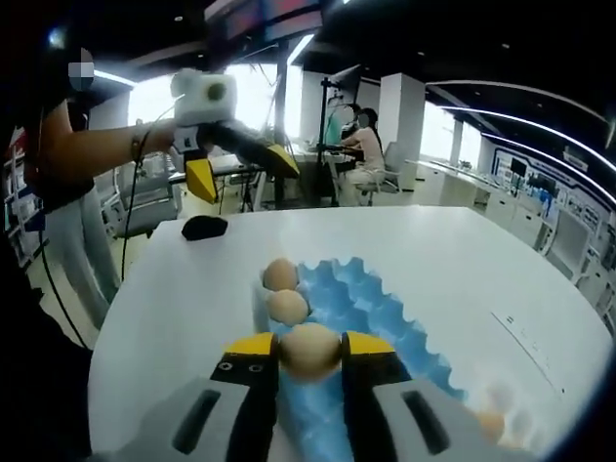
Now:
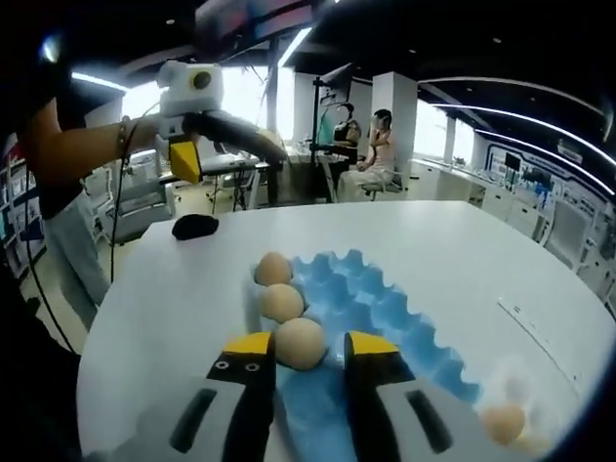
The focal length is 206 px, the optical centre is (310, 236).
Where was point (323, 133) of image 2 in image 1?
[330, 133]
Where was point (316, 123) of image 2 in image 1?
[323, 124]
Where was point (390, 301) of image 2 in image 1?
[388, 308]
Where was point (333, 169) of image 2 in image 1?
[339, 169]
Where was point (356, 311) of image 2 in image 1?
[356, 316]
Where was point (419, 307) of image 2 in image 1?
[414, 315]
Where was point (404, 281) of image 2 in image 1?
[402, 289]
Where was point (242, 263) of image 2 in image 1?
[250, 266]
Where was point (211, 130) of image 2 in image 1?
[224, 139]
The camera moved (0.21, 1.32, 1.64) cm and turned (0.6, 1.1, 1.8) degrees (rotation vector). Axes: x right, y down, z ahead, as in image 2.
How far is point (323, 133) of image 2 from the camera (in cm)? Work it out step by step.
Match in image 1: (330, 133)
Lens distortion: too large to triangulate
Estimated depth ~ 153.1 cm
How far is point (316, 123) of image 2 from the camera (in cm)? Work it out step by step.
Match in image 1: (323, 124)
Lens distortion: too large to triangulate
Estimated depth ~ 149.6 cm
